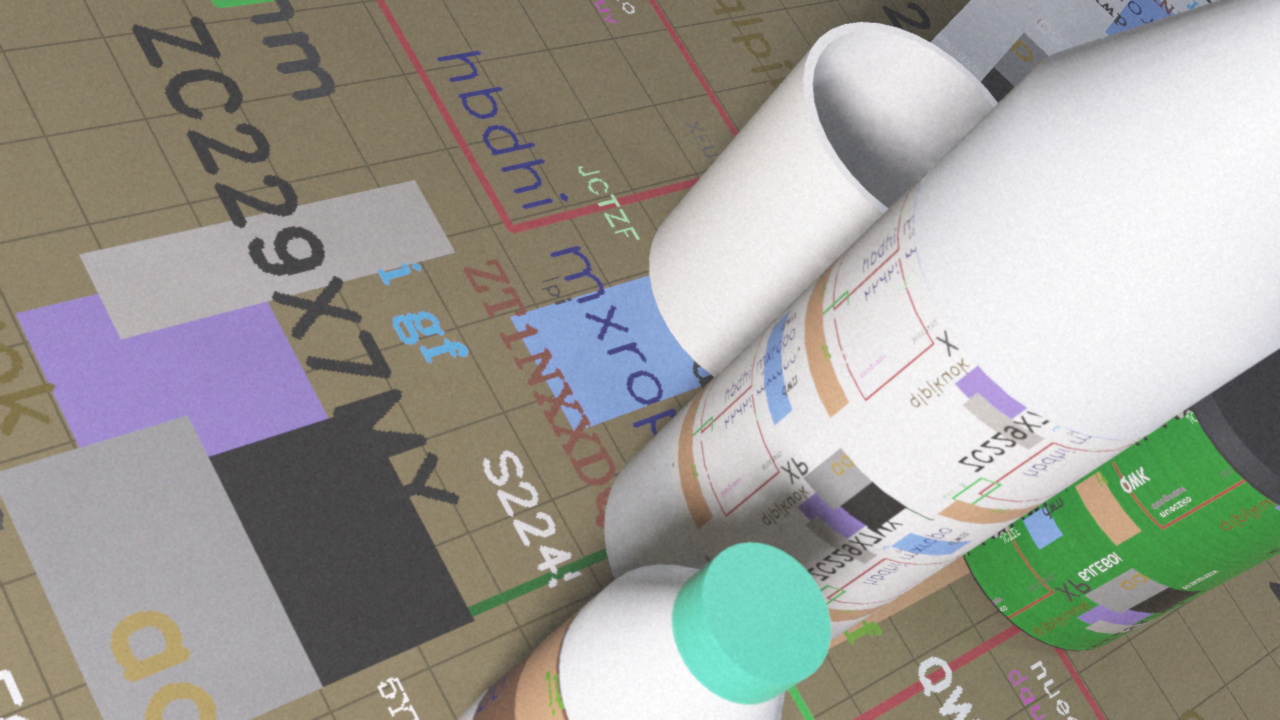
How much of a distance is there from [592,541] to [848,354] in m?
0.121

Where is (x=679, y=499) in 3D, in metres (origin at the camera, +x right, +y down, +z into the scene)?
(0.010, 0.036, 0.420)

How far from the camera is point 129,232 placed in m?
0.432

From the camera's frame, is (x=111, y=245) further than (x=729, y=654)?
Yes

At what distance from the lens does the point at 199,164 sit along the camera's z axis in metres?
0.453

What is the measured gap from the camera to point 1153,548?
0.459 meters

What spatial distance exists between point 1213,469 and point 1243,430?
0.013m

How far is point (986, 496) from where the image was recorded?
1.187ft

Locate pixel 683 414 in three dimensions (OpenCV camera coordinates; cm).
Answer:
(1.2, 1.5, 43.5)

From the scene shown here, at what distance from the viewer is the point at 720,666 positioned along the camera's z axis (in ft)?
1.041

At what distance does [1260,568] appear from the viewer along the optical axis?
22.88 inches

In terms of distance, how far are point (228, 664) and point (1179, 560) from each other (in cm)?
26.2

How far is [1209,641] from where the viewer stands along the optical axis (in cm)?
55.0

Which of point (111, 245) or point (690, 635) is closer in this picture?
point (690, 635)

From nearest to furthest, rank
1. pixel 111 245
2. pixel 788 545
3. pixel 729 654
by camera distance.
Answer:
pixel 729 654 < pixel 788 545 < pixel 111 245

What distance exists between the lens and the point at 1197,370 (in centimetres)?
31.9

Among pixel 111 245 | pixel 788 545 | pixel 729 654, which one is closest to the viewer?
pixel 729 654

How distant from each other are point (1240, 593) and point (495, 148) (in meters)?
0.303

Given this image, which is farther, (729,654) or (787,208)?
(787,208)

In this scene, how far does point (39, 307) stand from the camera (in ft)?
1.341

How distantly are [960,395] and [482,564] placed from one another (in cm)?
15.0

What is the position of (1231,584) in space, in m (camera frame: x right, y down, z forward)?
(0.208, 0.079, 0.570)

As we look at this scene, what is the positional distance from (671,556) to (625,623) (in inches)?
3.53
